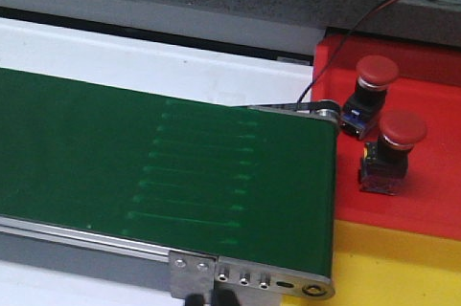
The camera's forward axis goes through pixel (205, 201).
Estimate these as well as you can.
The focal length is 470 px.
Along the camera axes (x right, y down, z forward), how far is the red button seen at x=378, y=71 from the camera in each direction? Give signed values in centimetres.

(15.6, -11.8, 43.0)

